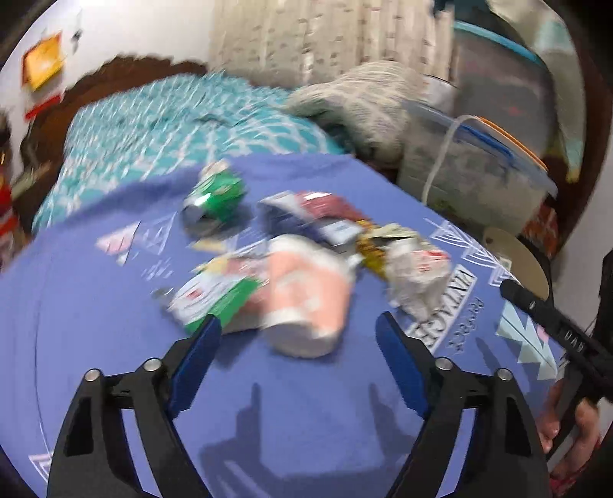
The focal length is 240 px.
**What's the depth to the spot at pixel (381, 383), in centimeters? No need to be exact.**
17 centimeters

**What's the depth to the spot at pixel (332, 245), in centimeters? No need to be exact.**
22 centimeters

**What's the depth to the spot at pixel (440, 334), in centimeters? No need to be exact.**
21 centimeters

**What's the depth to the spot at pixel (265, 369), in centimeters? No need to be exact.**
17 centimeters

